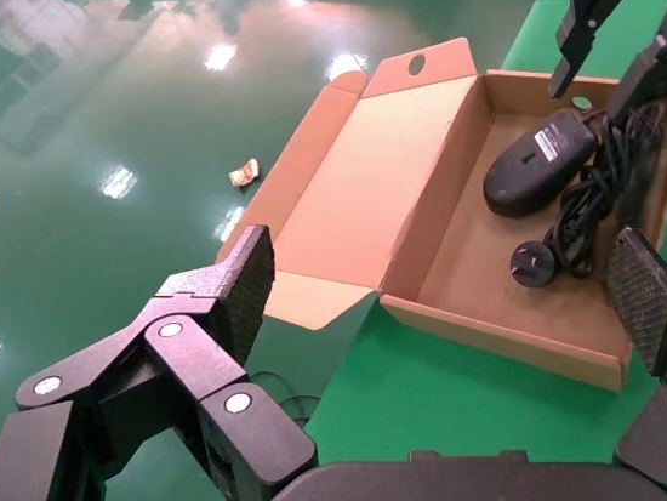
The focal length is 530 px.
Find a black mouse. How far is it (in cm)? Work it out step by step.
Pixel: (536, 160)
Endpoints: (492, 211), (584, 118)
Span in the image = sqrt((584 - 492)^2 + (211 - 118)^2) = 131 px
True span ≈ 10.3 cm
Depth = focal length * true span / span in the image = 530 * 10.3 / 131 = 41.7 cm
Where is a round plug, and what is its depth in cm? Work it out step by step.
Pixel: (534, 263)
Endpoints: (516, 248), (550, 281)
Span in the image = sqrt((550 - 516)^2 + (281 - 248)^2) = 47 px
True span ≈ 3.5 cm
Depth = focal length * true span / span in the image = 530 * 3.5 / 47 = 39.5 cm
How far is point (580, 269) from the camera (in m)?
0.398
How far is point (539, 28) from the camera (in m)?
0.573
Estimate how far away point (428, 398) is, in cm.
39.1
